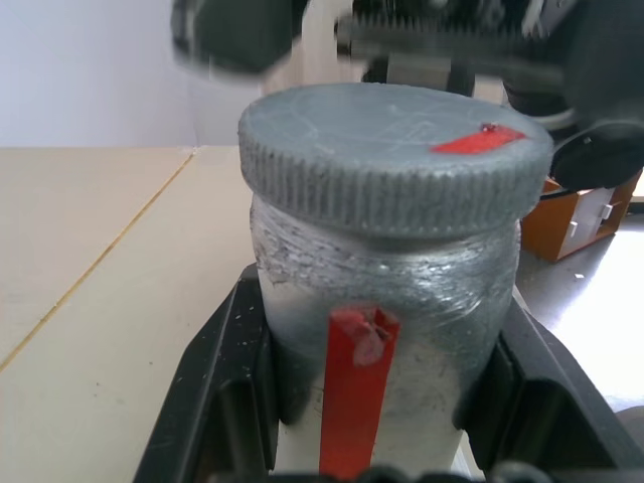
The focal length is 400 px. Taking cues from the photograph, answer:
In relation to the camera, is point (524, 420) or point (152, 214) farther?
point (152, 214)

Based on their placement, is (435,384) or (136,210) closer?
(435,384)

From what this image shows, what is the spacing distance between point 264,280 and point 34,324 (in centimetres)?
26.2

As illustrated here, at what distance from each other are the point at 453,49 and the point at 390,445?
90 mm

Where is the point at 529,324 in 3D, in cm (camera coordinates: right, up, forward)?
(3.6, -1.4, 6.7)

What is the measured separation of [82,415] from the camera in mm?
191

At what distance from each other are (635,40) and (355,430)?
8.4cm

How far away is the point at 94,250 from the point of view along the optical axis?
33.1cm

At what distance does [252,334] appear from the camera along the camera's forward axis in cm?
6.4

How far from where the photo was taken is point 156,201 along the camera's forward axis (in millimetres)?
412

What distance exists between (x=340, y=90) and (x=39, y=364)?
0.782 feet

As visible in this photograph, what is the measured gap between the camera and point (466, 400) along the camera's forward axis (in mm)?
67

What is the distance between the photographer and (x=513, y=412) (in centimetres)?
6.1

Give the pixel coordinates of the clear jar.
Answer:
(403, 293)

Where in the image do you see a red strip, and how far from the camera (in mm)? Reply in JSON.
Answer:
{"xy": [354, 392], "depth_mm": 60}

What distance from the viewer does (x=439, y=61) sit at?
3.99 inches

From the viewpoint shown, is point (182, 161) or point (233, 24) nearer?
point (233, 24)

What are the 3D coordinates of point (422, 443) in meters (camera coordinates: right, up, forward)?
(0.018, -0.035, 0.068)

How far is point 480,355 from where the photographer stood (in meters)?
0.062
